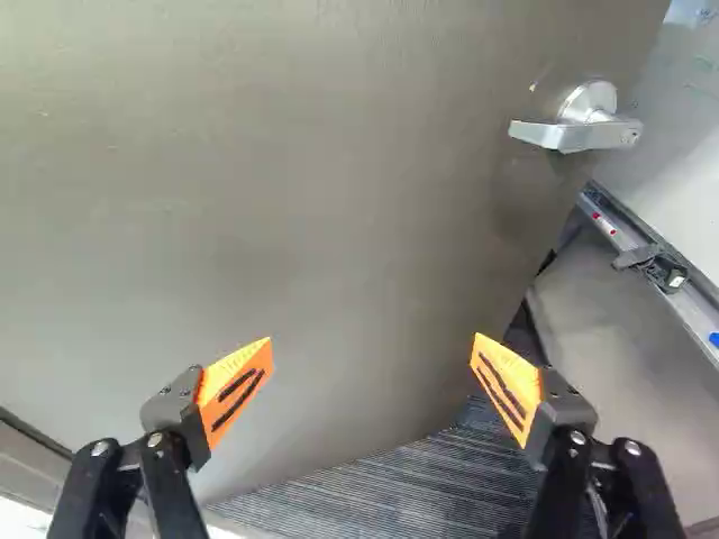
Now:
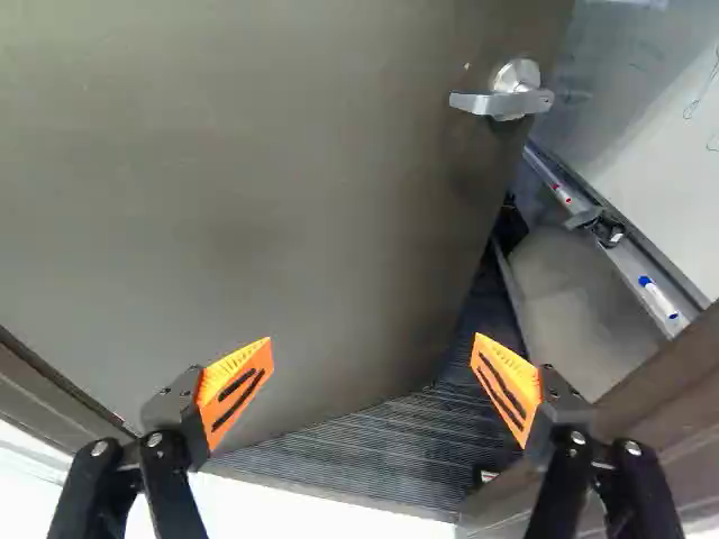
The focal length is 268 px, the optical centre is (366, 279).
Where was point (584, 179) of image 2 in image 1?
[633, 211]
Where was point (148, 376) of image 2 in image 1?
[134, 431]
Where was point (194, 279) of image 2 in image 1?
[187, 332]
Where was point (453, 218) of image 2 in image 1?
[494, 262]
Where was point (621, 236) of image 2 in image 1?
[683, 280]
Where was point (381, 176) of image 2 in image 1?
[415, 217]
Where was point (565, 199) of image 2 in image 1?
[609, 230]
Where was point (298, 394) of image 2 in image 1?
[303, 444]
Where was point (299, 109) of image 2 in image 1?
[320, 139]
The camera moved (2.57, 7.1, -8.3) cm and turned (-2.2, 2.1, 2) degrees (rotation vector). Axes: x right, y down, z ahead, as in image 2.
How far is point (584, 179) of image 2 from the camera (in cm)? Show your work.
Same point in image 1: (633, 211)
Lens distortion: too large to triangulate
Depth ~ 90.2 cm
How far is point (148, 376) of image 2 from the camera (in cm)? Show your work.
Same point in image 1: (134, 431)
Lens distortion: small
With the camera's turn undone = (134, 431) rotated by (2.2, -2.1, -2) degrees = (127, 431)
Disparity in y = 431 - 376 = 55 px
Pixels from centre = 431 - 279 = 152 px
Depth = (focal length * move down - pixels from centre * move ahead) / disparity = (268 * 7.1 - 152 * (-8.3)) / 55 = (1902.8 - (-1261.6)) / 55 = 3164.4 / 55 = 57.5 cm
